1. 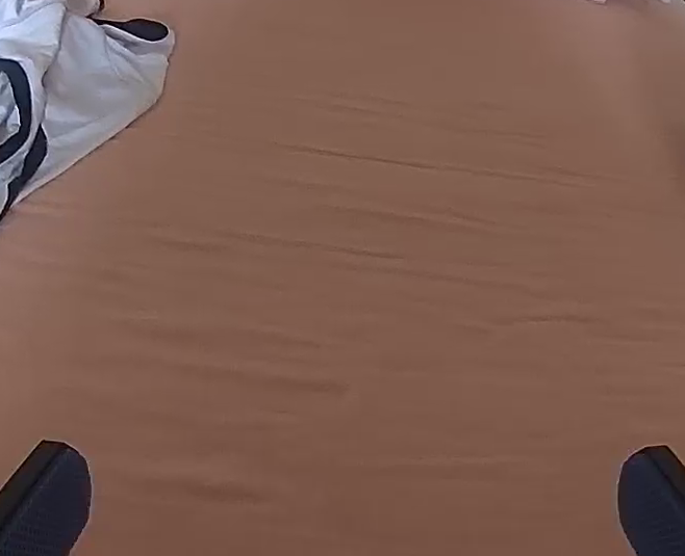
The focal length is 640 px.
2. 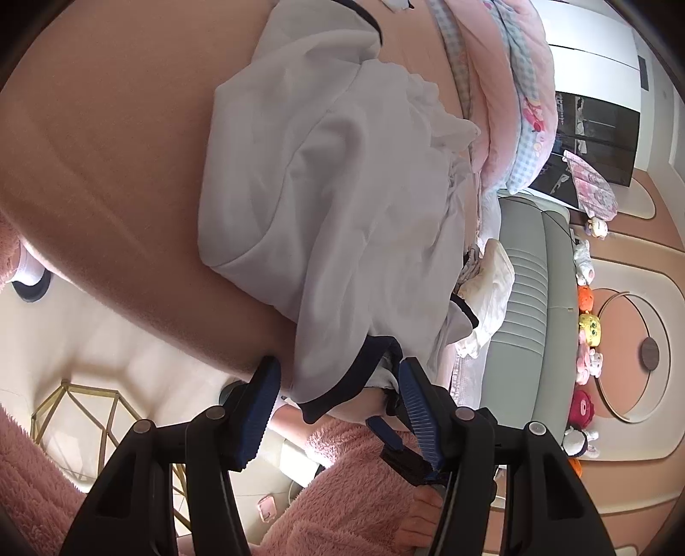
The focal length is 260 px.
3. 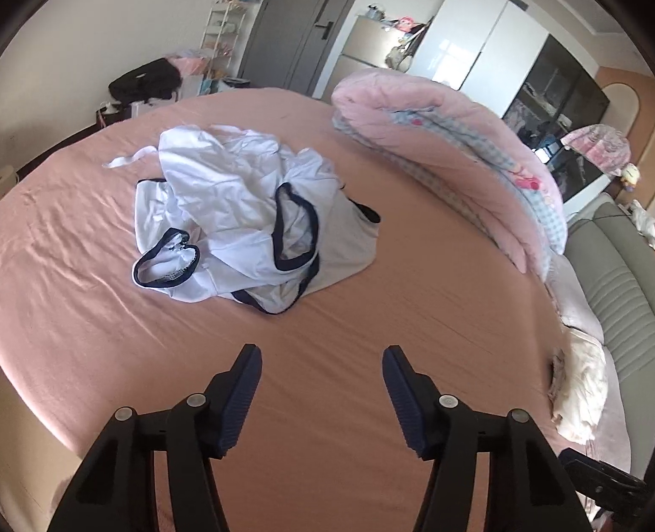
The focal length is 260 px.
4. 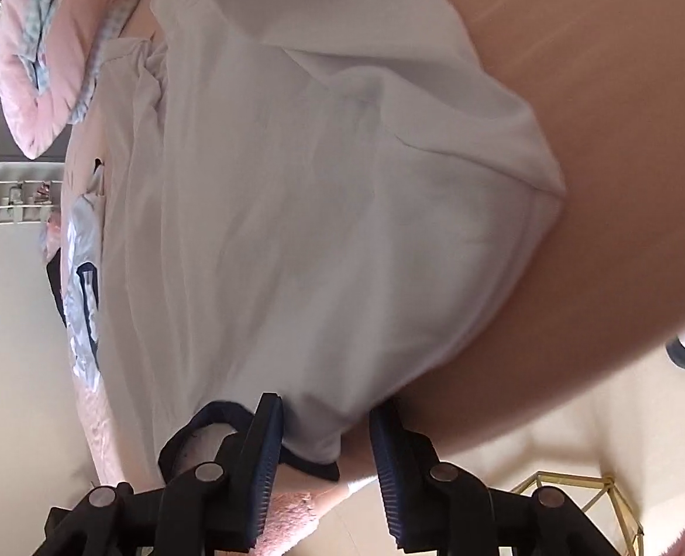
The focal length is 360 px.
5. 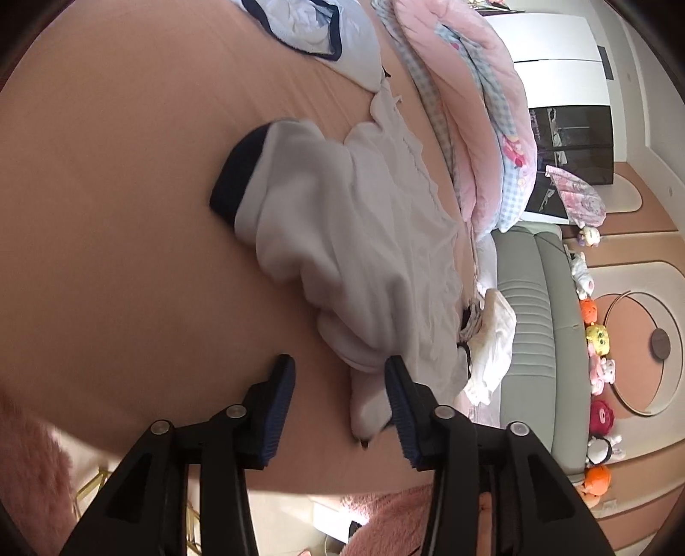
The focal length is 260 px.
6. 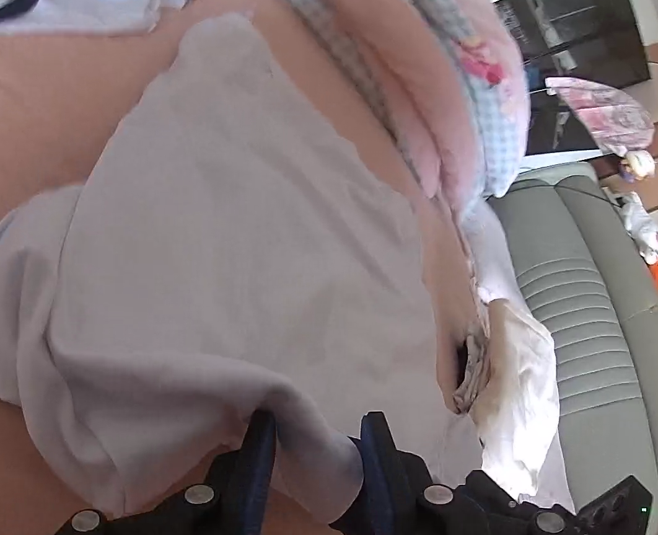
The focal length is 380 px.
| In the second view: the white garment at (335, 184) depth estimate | 102 mm. |
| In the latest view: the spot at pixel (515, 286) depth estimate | 1094 mm. |
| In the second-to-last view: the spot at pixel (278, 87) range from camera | 130 mm. |
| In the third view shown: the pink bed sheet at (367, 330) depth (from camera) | 300 mm. |
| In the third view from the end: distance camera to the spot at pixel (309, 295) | 124 mm. |
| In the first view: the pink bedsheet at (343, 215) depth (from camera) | 444 mm. |
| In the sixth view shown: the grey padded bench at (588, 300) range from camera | 1017 mm. |
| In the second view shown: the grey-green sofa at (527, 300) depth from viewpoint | 1025 mm. |
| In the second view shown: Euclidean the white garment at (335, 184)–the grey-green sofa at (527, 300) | 1294 mm. |
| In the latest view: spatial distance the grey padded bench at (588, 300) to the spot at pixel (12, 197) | 1323 mm. |
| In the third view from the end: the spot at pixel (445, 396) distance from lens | 104 mm. |
